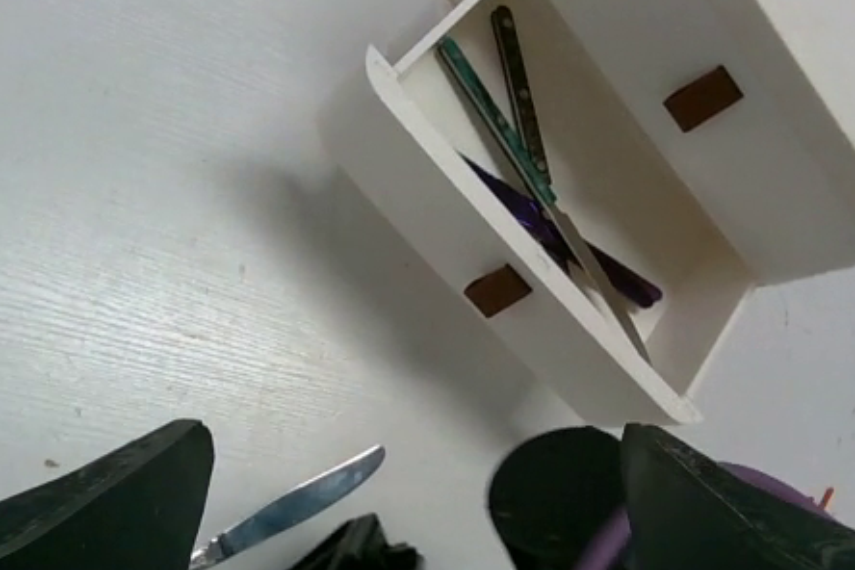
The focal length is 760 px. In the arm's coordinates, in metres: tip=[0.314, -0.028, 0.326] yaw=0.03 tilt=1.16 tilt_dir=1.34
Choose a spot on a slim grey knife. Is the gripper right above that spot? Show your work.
Slim grey knife: pixel (328, 488)
Spot straight below the gripper: (138, 484)
Offset right in the image ≈ 0.111 m
Offset up in the image ≈ 0.000 m
Image right, in the arm's axes = (cos(yaw), sin(yaw)) = (cos(0.03), sin(0.03)) = (1.000, 0.030)
Image up, in the arm's axes = (-sin(yaw), cos(yaw)) = (-0.030, 1.000)
Move = offset right × image right + offset up × image up = 0.111 × (1.000, 0.030) + 0.000 × (-0.030, 1.000) = (0.111, 0.003) m
New position = tip + move = (0.314, -0.028) + (0.111, 0.003) = (0.425, -0.025) m
Length of the move = √(0.111² + 0.003²) = 0.111 m
Lined up (within 0.02 m)? 0.111 ≥ 0.02, so no
